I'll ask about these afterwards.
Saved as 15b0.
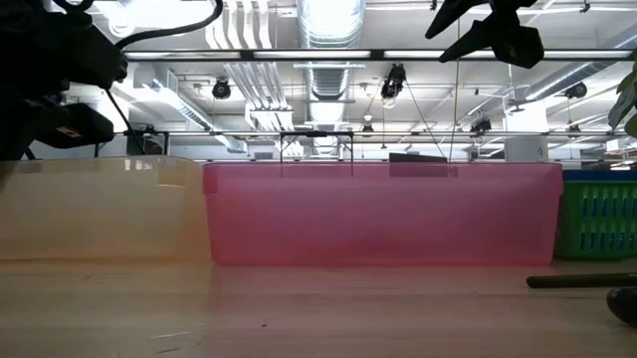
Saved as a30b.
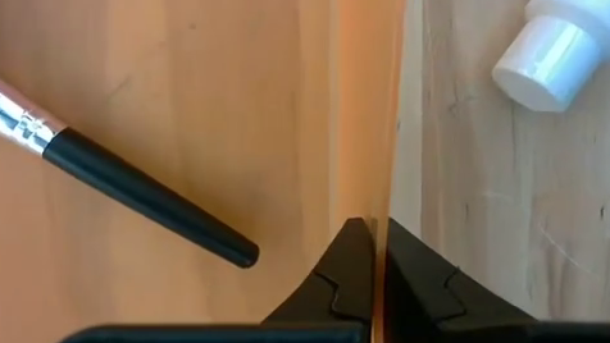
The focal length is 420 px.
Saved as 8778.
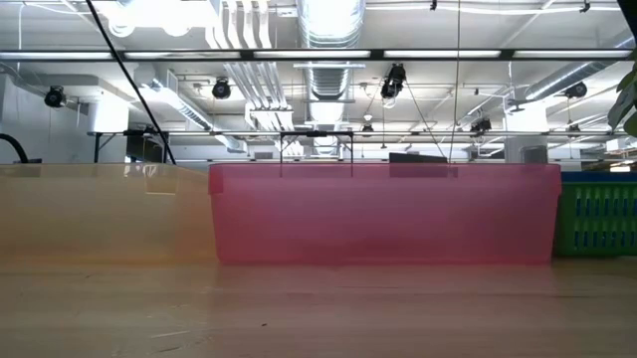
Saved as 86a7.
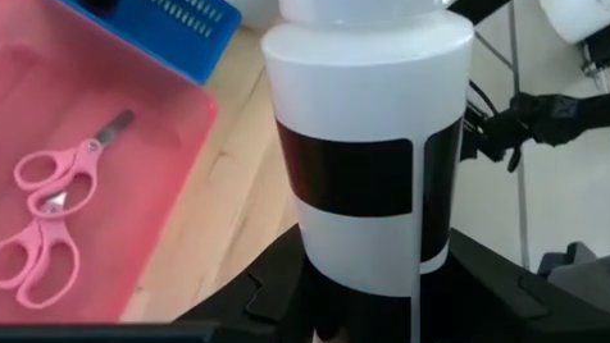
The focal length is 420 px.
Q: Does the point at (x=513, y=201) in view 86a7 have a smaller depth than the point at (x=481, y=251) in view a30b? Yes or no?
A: no
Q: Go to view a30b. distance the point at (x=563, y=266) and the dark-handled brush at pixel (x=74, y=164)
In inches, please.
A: 7.3 in
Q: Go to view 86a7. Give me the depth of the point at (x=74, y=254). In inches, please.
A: 12.9 in
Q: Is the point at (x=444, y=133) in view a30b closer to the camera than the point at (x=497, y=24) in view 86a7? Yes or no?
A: yes
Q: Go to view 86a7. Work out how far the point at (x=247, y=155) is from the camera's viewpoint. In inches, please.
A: 18.1 in
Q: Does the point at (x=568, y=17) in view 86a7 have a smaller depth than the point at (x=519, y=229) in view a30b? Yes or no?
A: no
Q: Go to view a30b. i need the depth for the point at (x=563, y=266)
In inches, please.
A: 6.6 in
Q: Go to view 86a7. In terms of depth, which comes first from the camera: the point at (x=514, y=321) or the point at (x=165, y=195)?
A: the point at (x=514, y=321)
